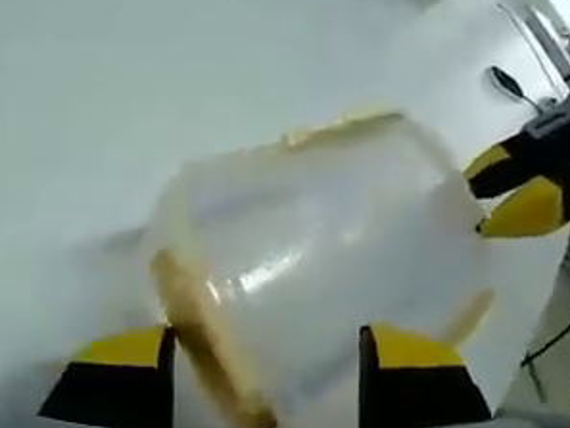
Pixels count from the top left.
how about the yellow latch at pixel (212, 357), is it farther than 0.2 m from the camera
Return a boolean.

false

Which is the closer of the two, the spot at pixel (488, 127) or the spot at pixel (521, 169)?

the spot at pixel (521, 169)

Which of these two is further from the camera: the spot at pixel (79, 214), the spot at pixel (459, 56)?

the spot at pixel (459, 56)

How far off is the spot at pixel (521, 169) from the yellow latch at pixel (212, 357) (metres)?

~0.219 m

